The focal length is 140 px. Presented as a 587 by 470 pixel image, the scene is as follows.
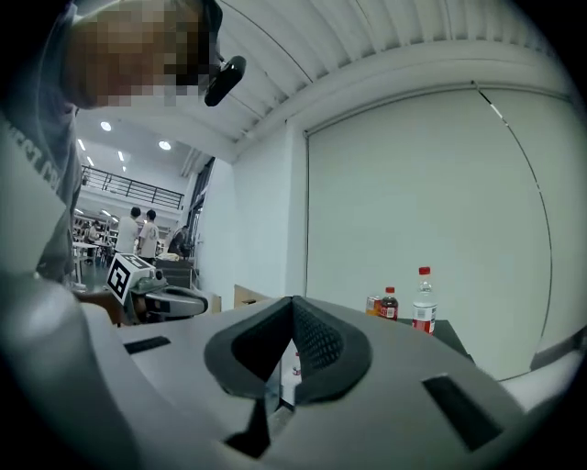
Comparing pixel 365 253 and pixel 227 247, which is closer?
pixel 365 253

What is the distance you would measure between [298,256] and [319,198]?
0.476 m

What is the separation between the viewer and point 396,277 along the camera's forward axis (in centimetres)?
63.8

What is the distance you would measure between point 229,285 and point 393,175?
173.9 cm

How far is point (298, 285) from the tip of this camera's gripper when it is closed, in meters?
0.941

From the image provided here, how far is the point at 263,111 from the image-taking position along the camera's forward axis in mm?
1305

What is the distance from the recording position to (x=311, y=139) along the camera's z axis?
1.237m

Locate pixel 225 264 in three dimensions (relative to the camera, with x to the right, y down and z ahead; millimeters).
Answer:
(-801, 382, 1501)

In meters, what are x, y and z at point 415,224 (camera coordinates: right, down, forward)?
(0.665, -0.042, 0.614)

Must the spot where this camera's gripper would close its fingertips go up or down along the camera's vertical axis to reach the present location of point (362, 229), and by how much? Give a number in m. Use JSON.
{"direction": "up", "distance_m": 0.072}

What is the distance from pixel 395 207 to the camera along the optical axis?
27.45 inches

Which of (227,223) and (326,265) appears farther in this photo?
(227,223)

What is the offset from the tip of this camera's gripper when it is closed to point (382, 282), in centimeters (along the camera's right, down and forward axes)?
(50.8, 23.0, 57.4)

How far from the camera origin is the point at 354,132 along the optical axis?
36.92 inches

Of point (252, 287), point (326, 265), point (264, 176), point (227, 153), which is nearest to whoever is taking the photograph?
point (326, 265)

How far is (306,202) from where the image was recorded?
1.143 metres

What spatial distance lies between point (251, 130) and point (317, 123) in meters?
0.863

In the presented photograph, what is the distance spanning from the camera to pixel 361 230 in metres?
0.814

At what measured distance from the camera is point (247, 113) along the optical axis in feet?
4.360

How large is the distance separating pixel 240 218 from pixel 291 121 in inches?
44.51

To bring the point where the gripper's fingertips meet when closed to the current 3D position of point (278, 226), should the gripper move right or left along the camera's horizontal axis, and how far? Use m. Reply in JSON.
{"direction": "left", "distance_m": 0.107}

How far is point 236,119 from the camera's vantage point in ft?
4.618

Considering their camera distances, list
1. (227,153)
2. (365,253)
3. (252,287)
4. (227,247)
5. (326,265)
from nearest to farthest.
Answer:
(365,253) → (326,265) → (252,287) → (227,247) → (227,153)

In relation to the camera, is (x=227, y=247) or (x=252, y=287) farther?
(x=227, y=247)

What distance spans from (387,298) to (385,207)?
57.7 cm

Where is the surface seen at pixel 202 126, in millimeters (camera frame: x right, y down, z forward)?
(-1267, -1464, 1434)

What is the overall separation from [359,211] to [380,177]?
26.1 centimetres
